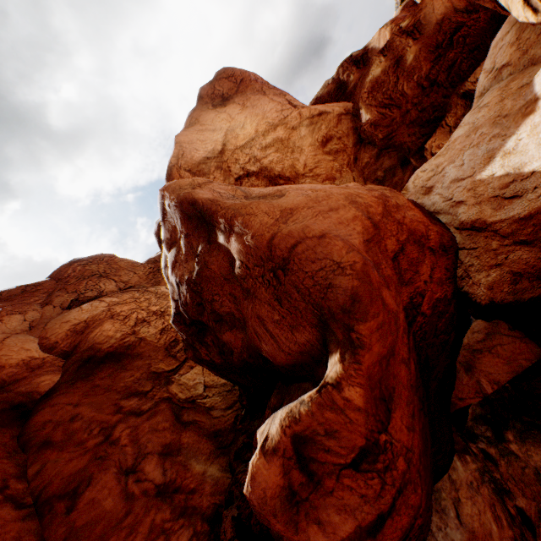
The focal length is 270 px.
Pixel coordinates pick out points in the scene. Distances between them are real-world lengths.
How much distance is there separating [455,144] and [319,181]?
10.8 metres

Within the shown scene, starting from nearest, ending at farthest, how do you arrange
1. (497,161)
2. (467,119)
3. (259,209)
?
(259,209) → (497,161) → (467,119)

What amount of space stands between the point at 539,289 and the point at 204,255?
32.2 feet

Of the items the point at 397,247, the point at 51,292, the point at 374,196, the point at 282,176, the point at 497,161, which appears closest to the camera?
the point at 397,247

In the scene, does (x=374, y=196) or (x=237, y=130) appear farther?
(x=237, y=130)

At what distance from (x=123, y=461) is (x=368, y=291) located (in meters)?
11.7

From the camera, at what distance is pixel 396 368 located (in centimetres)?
571

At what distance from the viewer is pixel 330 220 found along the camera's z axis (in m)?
5.92

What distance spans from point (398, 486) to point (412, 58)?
21.9 meters

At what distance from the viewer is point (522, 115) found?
7.75 meters

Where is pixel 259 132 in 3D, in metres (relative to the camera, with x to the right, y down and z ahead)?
(-0.83, -10.08, 19.73)

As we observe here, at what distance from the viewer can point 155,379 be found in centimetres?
1323

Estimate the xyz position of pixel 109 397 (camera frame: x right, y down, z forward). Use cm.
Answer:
(-714, 564, 1199)

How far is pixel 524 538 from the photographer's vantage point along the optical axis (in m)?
7.76

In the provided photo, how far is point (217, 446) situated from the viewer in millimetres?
12055

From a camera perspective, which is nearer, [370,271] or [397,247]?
[370,271]

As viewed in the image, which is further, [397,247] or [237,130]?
[237,130]

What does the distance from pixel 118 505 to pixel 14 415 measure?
5.90 m

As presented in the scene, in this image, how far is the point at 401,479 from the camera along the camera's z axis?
521cm

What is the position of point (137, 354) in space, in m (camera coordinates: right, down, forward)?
(-7.01, 4.43, 14.23)

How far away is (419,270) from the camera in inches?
289

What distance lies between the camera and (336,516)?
5043 mm

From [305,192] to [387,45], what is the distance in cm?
1729
